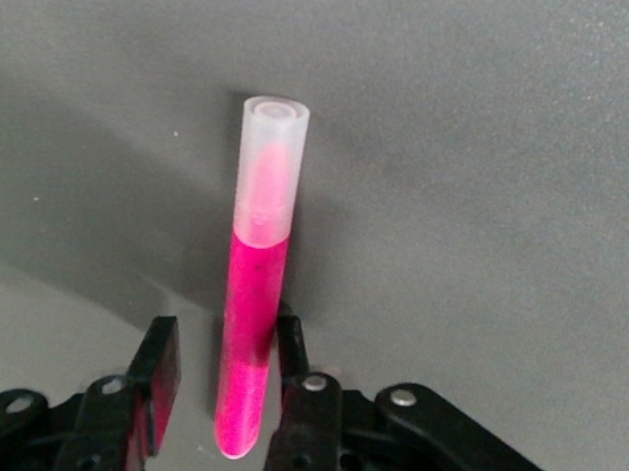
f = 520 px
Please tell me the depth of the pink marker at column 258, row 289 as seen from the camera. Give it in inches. About 5.5in from the camera.
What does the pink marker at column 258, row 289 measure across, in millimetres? About 15mm.
